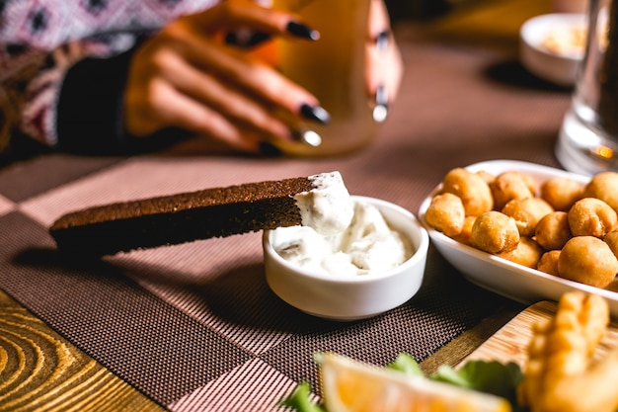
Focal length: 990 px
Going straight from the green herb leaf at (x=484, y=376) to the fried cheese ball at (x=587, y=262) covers 3.2 inches.
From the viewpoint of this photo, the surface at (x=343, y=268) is 18.7 inches away.
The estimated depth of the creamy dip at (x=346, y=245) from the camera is 19.6 inches.
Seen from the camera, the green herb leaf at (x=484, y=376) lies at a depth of 16.3 inches.
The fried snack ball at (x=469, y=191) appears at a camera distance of 20.0 inches.
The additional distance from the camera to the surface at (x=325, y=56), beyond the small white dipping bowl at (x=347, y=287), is 6.6 inches.
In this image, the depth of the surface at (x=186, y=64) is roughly 25.8 inches.
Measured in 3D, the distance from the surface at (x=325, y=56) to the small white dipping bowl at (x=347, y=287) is 8.4 inches.
